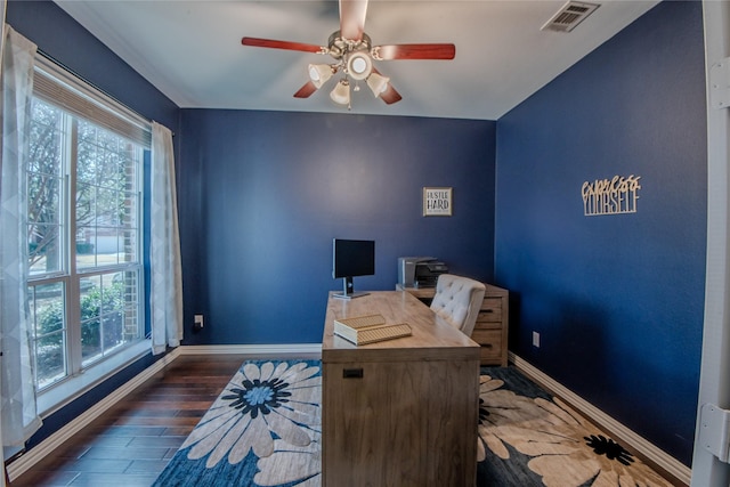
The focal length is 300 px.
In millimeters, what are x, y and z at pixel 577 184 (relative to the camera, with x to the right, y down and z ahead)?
(1565, -436, 2232)

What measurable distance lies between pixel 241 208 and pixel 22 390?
6.70 feet

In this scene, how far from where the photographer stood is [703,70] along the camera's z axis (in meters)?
1.48

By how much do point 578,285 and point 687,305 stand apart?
689 millimetres

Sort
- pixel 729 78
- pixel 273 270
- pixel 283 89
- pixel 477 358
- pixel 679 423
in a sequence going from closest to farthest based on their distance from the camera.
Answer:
pixel 729 78 < pixel 477 358 < pixel 679 423 < pixel 283 89 < pixel 273 270

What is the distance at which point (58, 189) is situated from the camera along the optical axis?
190 cm

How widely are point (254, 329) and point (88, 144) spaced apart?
2055 millimetres

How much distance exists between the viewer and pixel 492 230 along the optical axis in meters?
3.39

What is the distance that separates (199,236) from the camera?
313 centimetres

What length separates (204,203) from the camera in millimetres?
3123

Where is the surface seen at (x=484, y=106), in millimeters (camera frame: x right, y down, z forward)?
(1187, -1363, 3021)

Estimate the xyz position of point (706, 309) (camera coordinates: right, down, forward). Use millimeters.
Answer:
(667, 129, 592)

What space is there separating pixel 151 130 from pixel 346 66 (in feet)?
6.29

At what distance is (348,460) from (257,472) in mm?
644

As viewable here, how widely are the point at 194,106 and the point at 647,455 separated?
4416mm

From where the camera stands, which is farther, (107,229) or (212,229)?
(212,229)

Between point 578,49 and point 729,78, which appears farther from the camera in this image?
point 578,49

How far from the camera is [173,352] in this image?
302 centimetres

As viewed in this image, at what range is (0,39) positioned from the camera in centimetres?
75

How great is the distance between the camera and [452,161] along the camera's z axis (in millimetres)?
3340

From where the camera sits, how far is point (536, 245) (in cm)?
269

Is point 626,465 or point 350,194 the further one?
point 350,194

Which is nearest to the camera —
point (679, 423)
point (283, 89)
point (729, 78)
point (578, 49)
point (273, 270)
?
point (729, 78)
